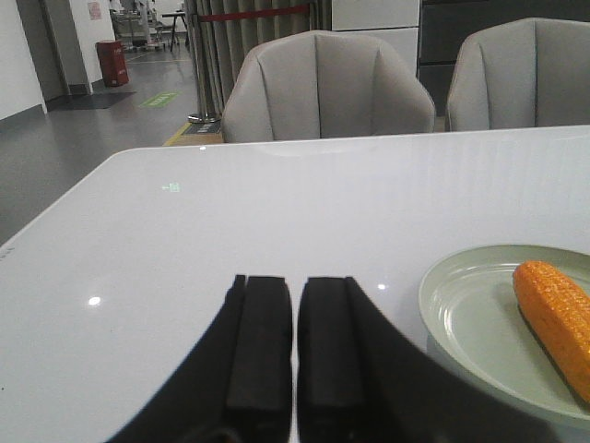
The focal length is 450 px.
[request] Of the spot at pixel 372,72 and the plate seen at 470,319, which has the smaller depth? Answer in JSON.
[reply] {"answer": "plate seen at 470,319"}
[request] Tell me the distance between the camera and the spot at pixel 468,175. [metres] Answer in JSON.
[reply] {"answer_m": 0.664}
[request] What's the distance from my viewpoint to the spot at pixel 529,394 (metres)? Answer in JSON.
[reply] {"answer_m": 0.292}
[request] The spot at pixel 469,257 is how far from the camera (metres)? Answer in JSON.
[reply] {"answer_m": 0.415}
[request] I'd like to know which is nearer the camera: the spot at pixel 56,418 or the spot at pixel 295,44. Answer in JSON.
[reply] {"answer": "spot at pixel 56,418"}
[request] Give the depth of the spot at pixel 453,210 relative to the camera. [metres] Answer in JSON.
[reply] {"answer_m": 0.565}
